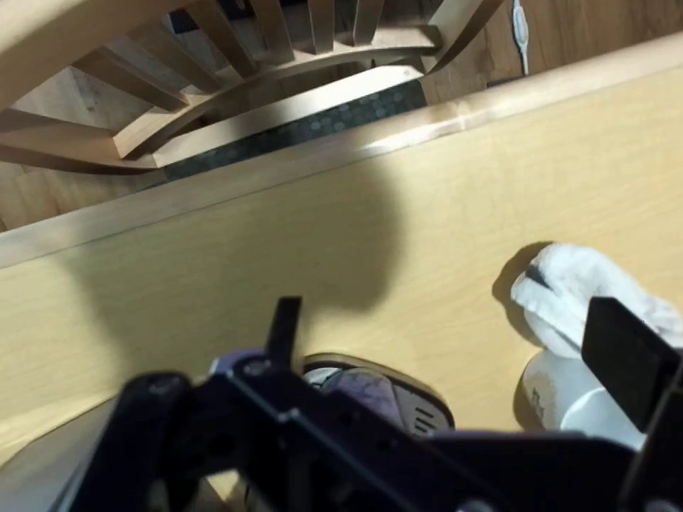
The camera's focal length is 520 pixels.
Prompt: Which has the lower depth value, the surface at [304, 215] or the chair at [284, 57]?
(A) the chair at [284, 57]
(B) the surface at [304, 215]
Response: (B)

Prompt: Would you say the surface at [593, 313] is behind the white cup at [553, 387], depth-wise, from the camera's view?
(A) No
(B) Yes
Response: (A)

Prompt: What is the depth value of the surface at [324, 348]?
(A) 47.6cm
(B) 92.0cm
Response: (A)

Prompt: Can you estimate how far the surface at [334, 184] is from the chair at [284, 57]?
(A) 24.2cm
(B) 16.2cm
Response: (A)

Prompt: Along the viewing direction, how far away is the surface at [634, 165]?
(A) 23.5cm
(B) 86.5cm
(C) 45.1cm
(D) 12.3cm
Response: (C)

Prompt: Depth estimate for the surface at [334, 184], please.
(A) 138.5cm
(B) 43.7cm
(C) 64.2cm
(D) 94.3cm
Response: (B)

